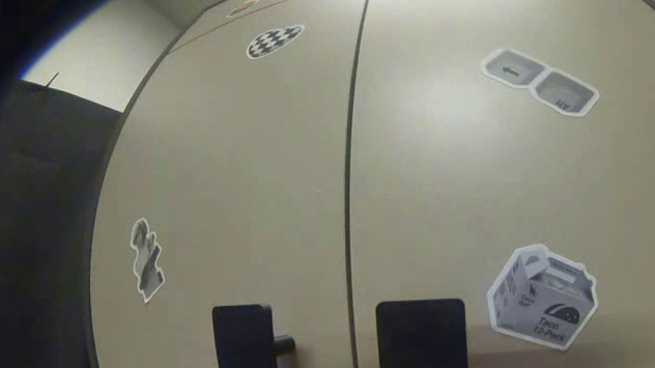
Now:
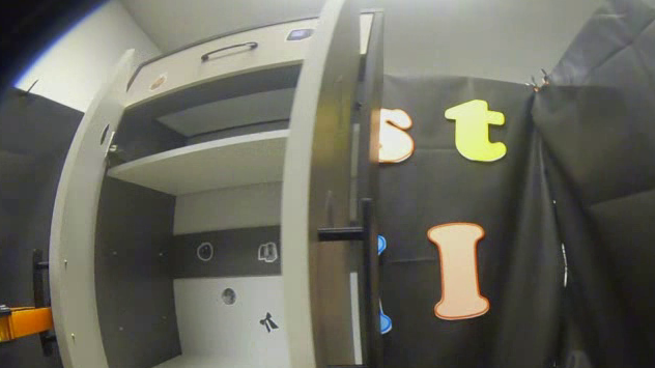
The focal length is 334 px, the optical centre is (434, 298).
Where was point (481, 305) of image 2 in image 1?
out of view
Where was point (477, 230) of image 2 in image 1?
out of view
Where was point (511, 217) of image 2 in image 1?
out of view
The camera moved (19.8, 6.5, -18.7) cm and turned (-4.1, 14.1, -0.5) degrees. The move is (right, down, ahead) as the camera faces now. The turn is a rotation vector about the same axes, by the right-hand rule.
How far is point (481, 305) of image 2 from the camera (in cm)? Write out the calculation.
In image 1: out of view, so can't triangulate
Depth ≈ 102.6 cm
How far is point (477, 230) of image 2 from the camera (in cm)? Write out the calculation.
In image 1: out of view, so can't triangulate
Depth ≈ 101.2 cm
